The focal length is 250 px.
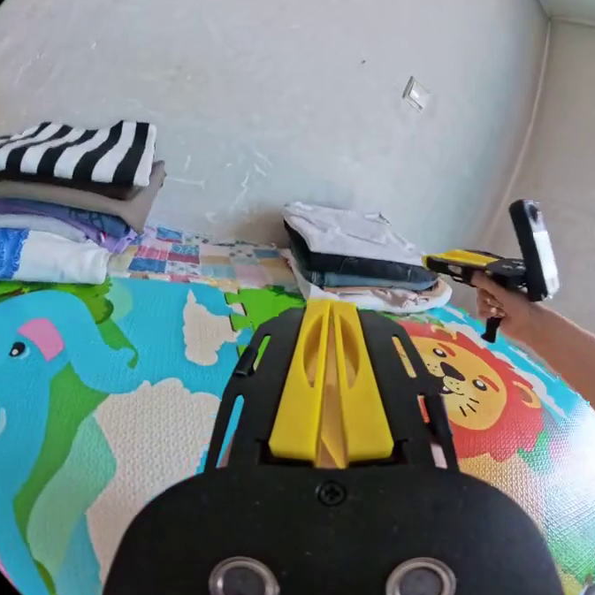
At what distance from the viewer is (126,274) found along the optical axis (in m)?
0.439

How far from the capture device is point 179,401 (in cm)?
24.2

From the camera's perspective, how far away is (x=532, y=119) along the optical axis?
0.938 meters

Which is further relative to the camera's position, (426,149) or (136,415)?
(426,149)

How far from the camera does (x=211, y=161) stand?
658mm

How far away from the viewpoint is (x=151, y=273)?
0.479 metres

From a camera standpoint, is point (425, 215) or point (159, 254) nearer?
point (159, 254)

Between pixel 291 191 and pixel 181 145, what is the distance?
378 millimetres

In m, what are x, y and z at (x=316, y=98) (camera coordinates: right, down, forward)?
(0.033, -0.631, 0.642)

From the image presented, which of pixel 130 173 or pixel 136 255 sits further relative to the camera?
pixel 136 255

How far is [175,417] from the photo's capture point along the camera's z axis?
22.2 centimetres

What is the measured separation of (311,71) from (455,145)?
31.47 inches

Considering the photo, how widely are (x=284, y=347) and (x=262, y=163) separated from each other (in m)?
0.764

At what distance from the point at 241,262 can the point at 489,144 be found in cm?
147.2

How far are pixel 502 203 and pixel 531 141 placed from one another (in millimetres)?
553

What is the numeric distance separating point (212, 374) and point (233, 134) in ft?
2.192

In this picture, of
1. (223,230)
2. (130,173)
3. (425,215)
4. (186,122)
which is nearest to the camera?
(130,173)

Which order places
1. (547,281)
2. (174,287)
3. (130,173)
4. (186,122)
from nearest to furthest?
(547,281)
(130,173)
(174,287)
(186,122)

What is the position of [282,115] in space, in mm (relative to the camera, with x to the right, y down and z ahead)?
(-67, -553, 646)

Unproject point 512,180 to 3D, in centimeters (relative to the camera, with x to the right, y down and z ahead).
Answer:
(146.5, -83.5, 118.3)

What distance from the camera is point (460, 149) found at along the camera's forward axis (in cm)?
92.9

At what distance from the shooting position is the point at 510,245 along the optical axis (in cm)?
125.8

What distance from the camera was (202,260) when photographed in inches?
24.48
